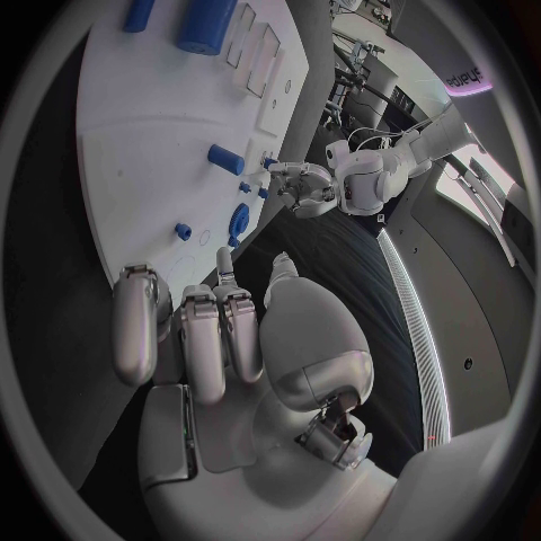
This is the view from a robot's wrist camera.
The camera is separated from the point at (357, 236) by 207 centimetres.
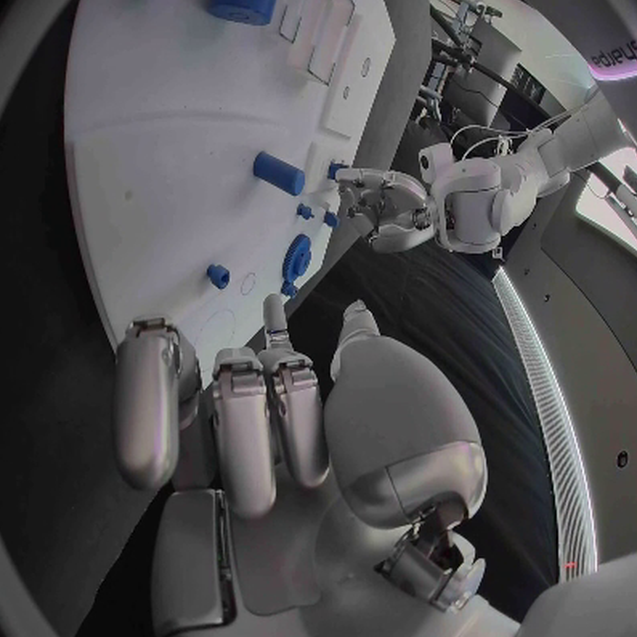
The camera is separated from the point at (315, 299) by 101 centimetres.
